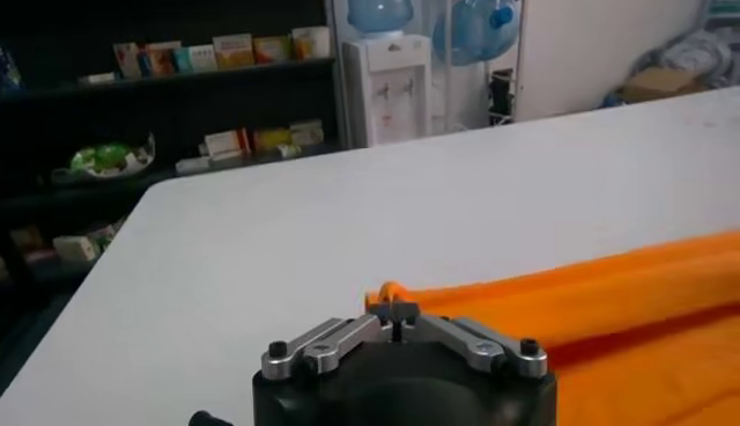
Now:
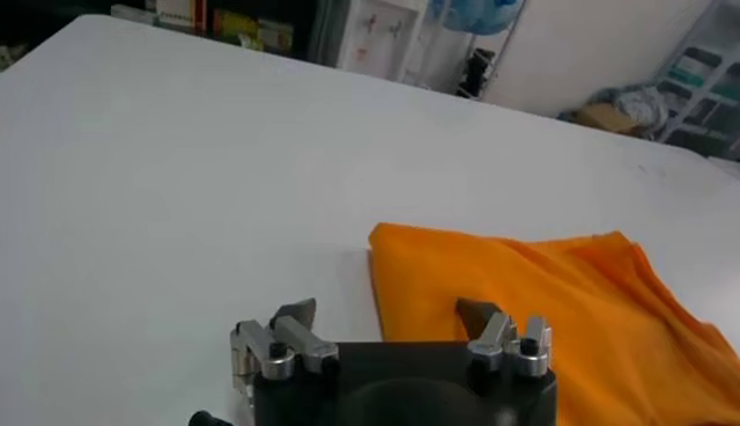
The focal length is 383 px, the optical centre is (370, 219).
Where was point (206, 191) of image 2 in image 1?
[273, 304]
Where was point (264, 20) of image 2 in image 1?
[295, 125]
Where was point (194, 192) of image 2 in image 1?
[263, 308]
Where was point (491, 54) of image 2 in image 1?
[510, 71]
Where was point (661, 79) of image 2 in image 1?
[705, 19]
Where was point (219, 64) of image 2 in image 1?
[261, 184]
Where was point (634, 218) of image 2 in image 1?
[721, 181]
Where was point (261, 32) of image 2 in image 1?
[295, 137]
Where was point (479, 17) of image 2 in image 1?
[482, 47]
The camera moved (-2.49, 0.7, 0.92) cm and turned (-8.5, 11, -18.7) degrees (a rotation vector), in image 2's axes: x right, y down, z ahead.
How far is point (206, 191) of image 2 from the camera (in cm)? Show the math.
Match in image 1: (273, 304)
Lens distortion: small
With the camera's turn undone = (273, 304) rotated by (8.5, -11, 18.7) degrees = (178, 201)
Shift in x = 178 - 206 = -28 px
Pixels from centre = 178 - 370 = -192 px
Depth = (focal length * move right - pixels from centre * move ahead) / shift = (383 * (-2.49) - (-192) * 0.92) / (-28) = (-953.67 - (-176.64)) / (-28) = -777.03 / (-28) = 27.8 cm
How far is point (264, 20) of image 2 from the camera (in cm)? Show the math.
Match in image 1: (295, 125)
Lens distortion: small
With the camera's turn undone = (295, 125) rotated by (8.5, -11, 18.7) degrees = (258, 22)
Shift in x = 258 - 264 = -6 px, too small to triangulate
Depth by eye ≈ 155.6 cm
